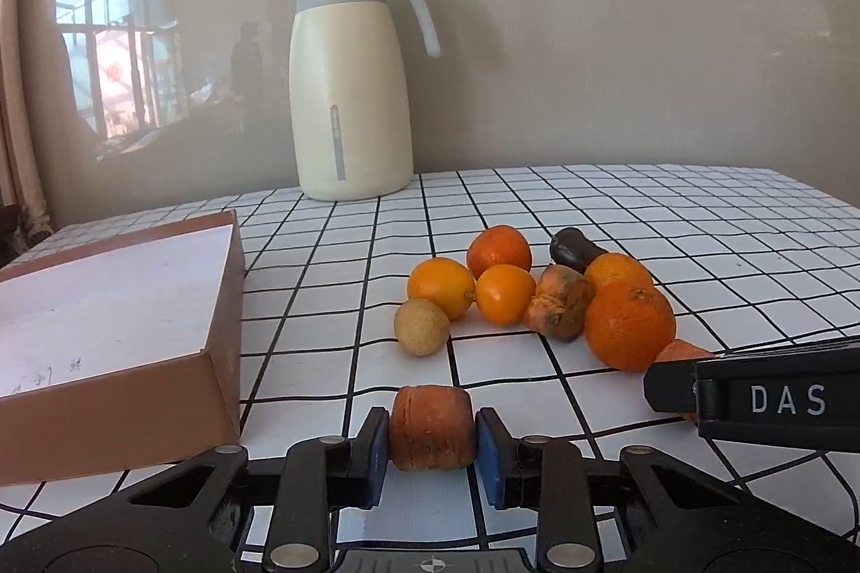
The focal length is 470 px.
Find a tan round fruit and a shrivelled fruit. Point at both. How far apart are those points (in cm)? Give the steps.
Tan round fruit: at (421, 327), depth ≈ 21.6 cm
Shrivelled fruit: at (560, 303), depth ≈ 21.5 cm
Offset in the image plane ≈ 6.5 cm
Depth offset = 21.6 − 21.5 = 0.1 cm
Distance = √(offset in the image plane² + depth offset²) = √(6.5² + 0.1²) = 6.5 cm
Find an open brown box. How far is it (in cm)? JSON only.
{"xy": [119, 313], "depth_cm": 28.0}
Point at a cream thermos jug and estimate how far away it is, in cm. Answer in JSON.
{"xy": [349, 86], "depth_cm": 43.7}
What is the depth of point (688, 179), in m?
0.523
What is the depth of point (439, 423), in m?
0.139
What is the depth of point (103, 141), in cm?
55.5
